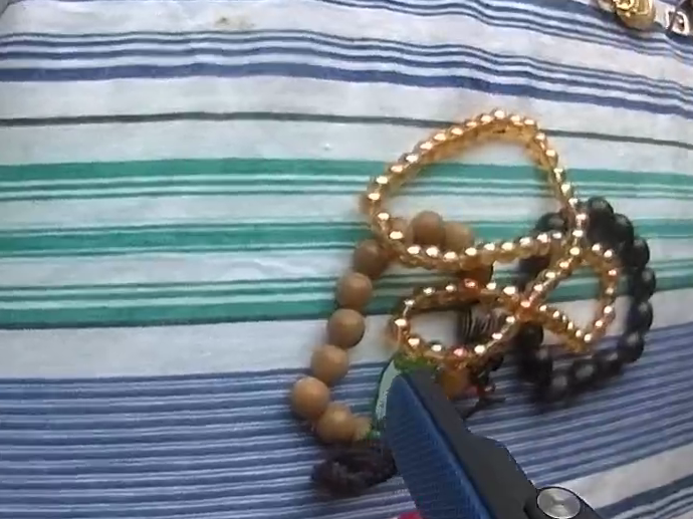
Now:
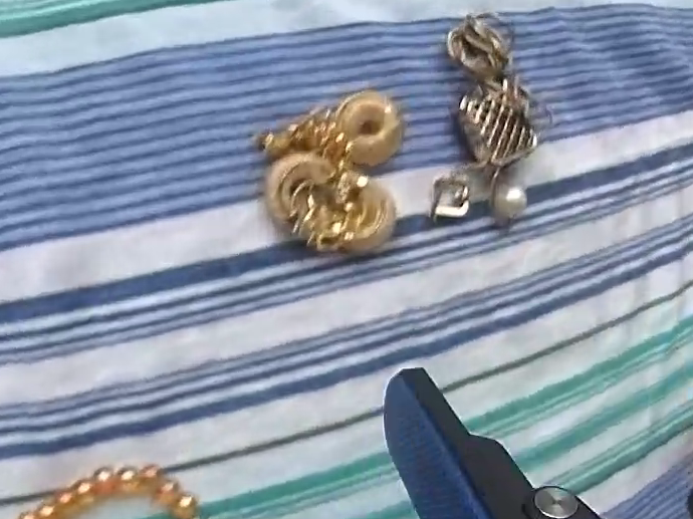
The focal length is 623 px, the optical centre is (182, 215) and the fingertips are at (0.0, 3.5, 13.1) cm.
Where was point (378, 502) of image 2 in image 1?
[653, 212]
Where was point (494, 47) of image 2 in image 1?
out of view
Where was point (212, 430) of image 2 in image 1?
[559, 110]
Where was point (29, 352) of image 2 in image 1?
[454, 7]
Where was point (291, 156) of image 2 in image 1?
out of view
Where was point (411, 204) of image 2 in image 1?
[658, 16]
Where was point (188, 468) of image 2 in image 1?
[547, 133]
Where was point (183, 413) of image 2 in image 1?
[543, 91]
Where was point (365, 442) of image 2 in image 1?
[642, 160]
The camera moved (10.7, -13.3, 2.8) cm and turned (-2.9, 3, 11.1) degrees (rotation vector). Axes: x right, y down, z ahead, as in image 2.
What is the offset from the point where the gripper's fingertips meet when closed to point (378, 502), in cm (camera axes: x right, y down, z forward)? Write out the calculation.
Same point in image 1: (653, 212)
Lens distortion: too large to triangulate
Depth by eye ≈ 17.0 cm
Right of the camera ≈ 6.0 cm
Down from the camera ≈ 8.8 cm
From the fingertips = (right, down, depth) − fingertips = (6.0, 8.8, 17.0) − (0.0, 3.5, 13.1) = (6.0, 5.3, 3.9) cm
Would closing now pinch that exact spot? no
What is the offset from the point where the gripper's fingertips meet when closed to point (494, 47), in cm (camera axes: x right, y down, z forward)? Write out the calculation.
Same point in image 1: out of view, so can't triangulate
Depth by eye ≈ 18.5 cm
Right of the camera ≈ 10.5 cm
Down from the camera ≈ -5.7 cm
From the fingertips = (right, down, depth) − fingertips = (10.5, -5.7, 18.5) − (0.0, 3.5, 13.1) = (10.5, -9.2, 5.4) cm
Would closing now pinch that exact spot? no
